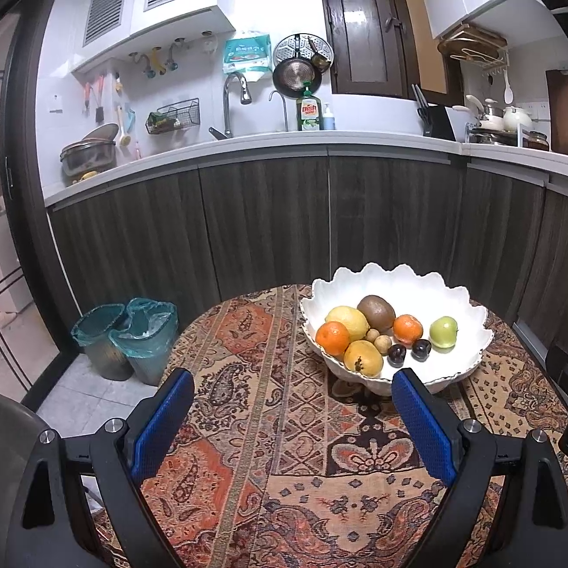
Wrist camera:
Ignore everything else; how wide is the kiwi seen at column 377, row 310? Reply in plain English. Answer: Edge to edge, the kiwi seen at column 377, row 310 spans 6.1 centimeters.
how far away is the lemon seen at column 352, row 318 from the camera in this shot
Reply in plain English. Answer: From the lens, the lemon seen at column 352, row 318 is about 37.1 centimeters away.
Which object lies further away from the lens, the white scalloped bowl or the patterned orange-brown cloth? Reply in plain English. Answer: Of the white scalloped bowl and the patterned orange-brown cloth, the more distant from the viewpoint is the white scalloped bowl.
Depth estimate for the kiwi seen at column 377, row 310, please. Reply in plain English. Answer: Measured from the camera, the kiwi seen at column 377, row 310 is 38.9 centimeters away.
